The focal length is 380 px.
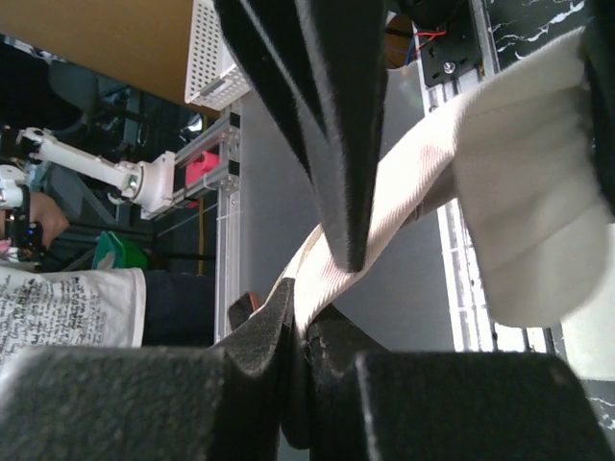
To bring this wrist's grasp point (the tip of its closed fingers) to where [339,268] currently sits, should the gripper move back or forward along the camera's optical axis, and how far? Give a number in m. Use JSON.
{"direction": "back", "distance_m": 0.045}

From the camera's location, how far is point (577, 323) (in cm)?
33.4

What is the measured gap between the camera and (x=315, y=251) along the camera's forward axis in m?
0.125

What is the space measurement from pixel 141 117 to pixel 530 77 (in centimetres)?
356.1

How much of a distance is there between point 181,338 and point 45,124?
1.967 metres

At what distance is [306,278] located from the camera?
117 mm

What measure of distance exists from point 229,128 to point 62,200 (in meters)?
2.748

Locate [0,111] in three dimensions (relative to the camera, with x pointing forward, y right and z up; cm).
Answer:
(205.1, -169.3, 67.6)

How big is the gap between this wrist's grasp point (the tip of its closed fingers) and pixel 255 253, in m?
0.562

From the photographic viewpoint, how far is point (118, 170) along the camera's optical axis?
3.106ft

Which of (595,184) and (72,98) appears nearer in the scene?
(595,184)

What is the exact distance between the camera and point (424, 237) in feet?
1.498

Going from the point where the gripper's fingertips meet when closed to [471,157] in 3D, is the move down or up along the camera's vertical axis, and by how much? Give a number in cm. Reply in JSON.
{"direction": "up", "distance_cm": 4.5}

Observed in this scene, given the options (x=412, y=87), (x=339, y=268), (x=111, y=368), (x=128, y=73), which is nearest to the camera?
(x=111, y=368)

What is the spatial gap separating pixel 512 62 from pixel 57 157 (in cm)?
94.1

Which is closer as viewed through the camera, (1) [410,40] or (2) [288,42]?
(2) [288,42]

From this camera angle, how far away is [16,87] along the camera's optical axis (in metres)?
2.078

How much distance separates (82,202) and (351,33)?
349.2 cm

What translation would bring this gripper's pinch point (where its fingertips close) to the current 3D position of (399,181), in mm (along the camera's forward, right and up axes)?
(-31, 31, 36)

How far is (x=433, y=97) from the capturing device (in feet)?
1.568

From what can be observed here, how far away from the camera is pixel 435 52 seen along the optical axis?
476 millimetres

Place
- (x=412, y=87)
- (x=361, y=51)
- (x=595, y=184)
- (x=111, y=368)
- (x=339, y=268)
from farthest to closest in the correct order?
(x=412, y=87)
(x=595, y=184)
(x=339, y=268)
(x=361, y=51)
(x=111, y=368)

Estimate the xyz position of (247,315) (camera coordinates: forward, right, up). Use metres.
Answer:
(0.665, -0.107, -0.143)

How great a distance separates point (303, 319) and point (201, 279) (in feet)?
3.348

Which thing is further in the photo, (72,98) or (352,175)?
(72,98)

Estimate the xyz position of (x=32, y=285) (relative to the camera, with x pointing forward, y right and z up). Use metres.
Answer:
(0.761, -0.564, -0.104)

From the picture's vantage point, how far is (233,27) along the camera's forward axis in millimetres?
100
